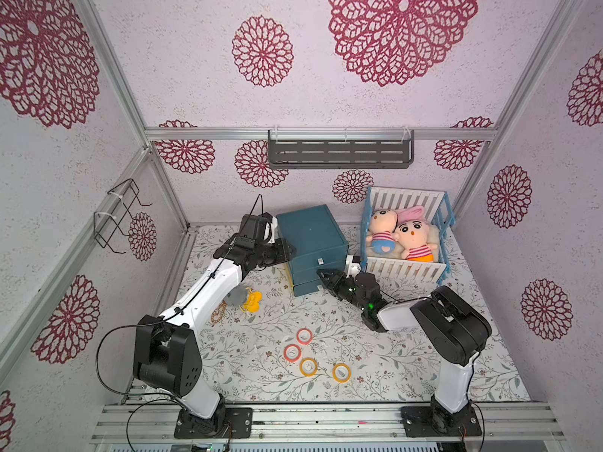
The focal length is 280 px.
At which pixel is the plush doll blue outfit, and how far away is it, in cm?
(383, 223), 105.1 cm
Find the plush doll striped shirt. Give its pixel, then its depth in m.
(411, 236), 1.001 m
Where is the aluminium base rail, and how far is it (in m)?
(127, 423), 0.707 m
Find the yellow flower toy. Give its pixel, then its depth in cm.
(252, 304), 98.9 cm
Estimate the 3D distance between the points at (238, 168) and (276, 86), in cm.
33.6
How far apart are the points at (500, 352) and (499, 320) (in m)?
0.13
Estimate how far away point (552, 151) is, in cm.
77.3
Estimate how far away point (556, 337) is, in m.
0.76
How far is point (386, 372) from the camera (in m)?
0.85
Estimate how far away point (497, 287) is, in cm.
99.4
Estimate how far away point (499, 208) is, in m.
0.99
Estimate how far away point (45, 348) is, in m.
0.61
